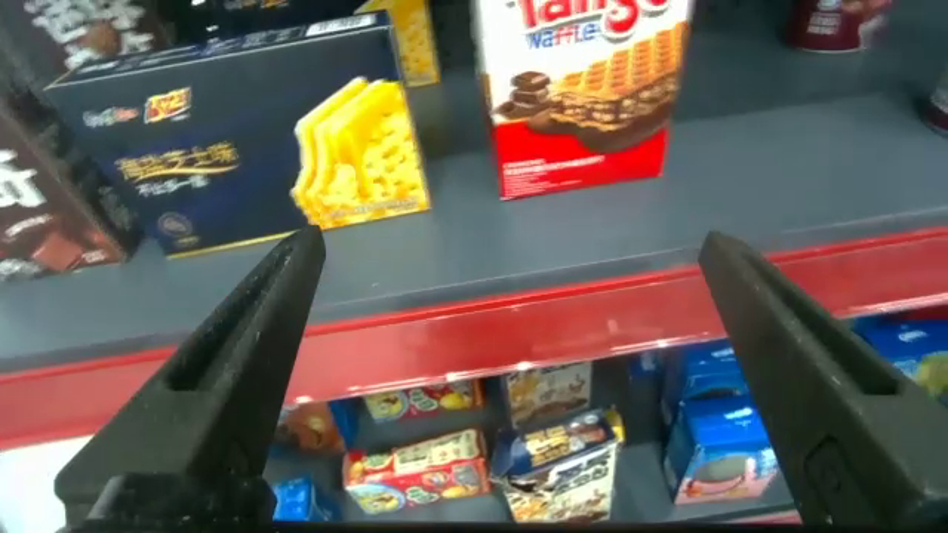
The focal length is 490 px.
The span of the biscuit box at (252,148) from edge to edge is eleven centimetres.
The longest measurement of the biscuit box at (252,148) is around sixteen centimetres.
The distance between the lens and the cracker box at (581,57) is twenty-three centimetres.
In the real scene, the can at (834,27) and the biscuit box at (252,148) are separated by forty-three centimetres, point to point.
